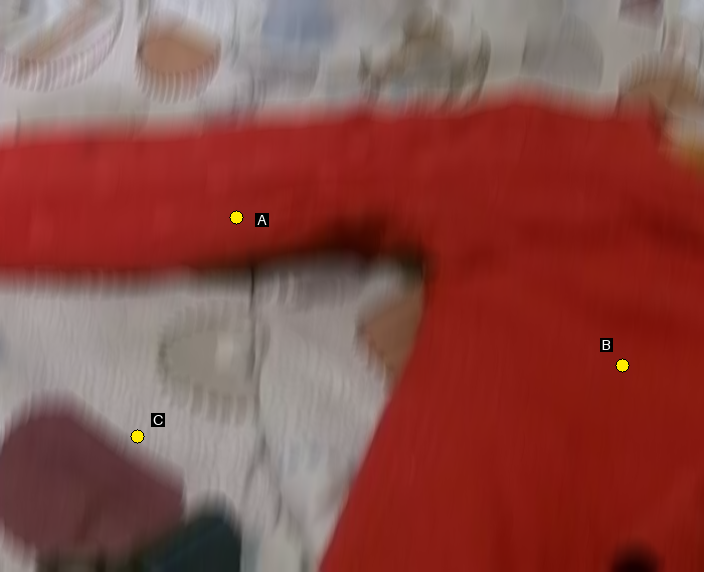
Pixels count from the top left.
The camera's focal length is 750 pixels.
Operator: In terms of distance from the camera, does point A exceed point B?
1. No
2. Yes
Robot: 2. Yes
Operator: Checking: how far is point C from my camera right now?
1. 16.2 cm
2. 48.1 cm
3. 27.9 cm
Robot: 1. 16.2 cm
